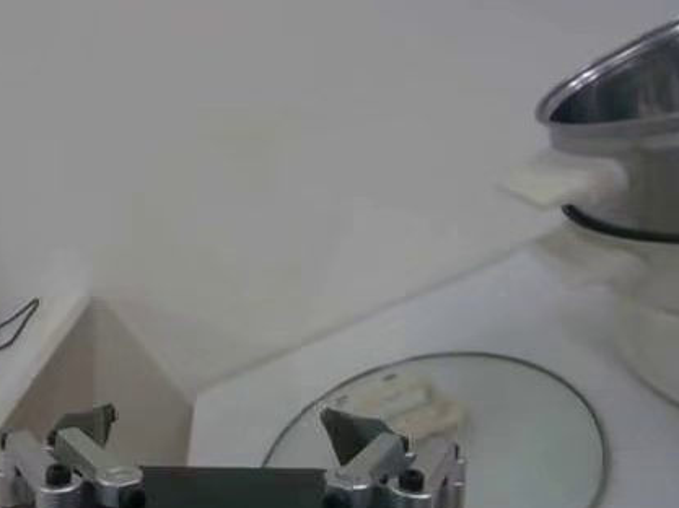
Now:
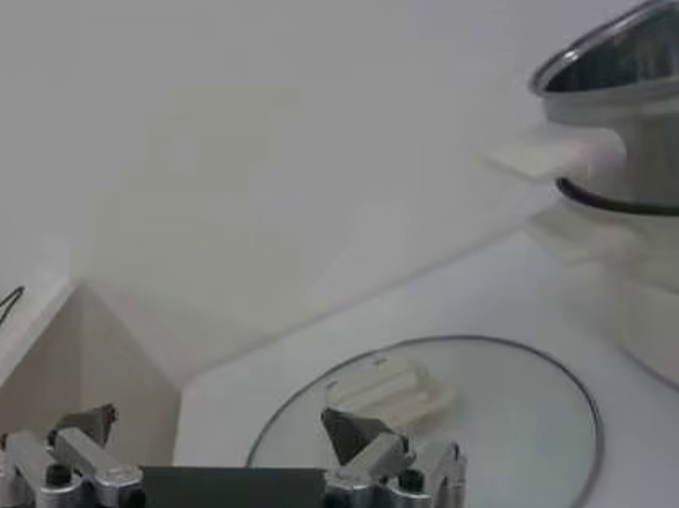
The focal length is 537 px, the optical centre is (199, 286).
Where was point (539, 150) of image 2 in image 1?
[546, 178]
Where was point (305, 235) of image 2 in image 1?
[315, 251]
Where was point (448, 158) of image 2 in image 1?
[456, 178]
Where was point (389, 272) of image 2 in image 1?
[398, 288]
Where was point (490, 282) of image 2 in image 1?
[498, 300]
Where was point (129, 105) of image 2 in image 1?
[145, 123]
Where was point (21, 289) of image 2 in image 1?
[37, 301]
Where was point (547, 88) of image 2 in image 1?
[553, 118]
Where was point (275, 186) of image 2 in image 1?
[287, 203]
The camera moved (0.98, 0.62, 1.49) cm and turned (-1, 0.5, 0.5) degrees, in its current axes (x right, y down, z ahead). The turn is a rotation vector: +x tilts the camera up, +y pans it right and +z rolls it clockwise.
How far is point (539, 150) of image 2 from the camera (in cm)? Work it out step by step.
Match in image 1: (546, 178)
Lens distortion: small
With the camera's turn undone = (546, 178) rotated by (1, -0.5, -0.5) degrees = (540, 166)
Shift in y = 166 − 150 = 16 px
Pixels from centre = 166 − 286 = -120 px
Depth = (focal length × move down − pixels from centre × move ahead) / shift = (537 × 0.62 − (-120) × 1.49) / 16 = (332.94 − (-178.8)) / 16 = 511.74 / 16 = 32.0 cm
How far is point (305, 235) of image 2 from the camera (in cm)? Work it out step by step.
Match in image 1: (315, 251)
Lens distortion: small
With the camera's turn undone = (315, 251) rotated by (1, -0.5, -0.5) degrees = (310, 241)
Shift in y = 241 − 235 = 6 px, too small to triangulate
Estimated depth ≈ 67.3 cm
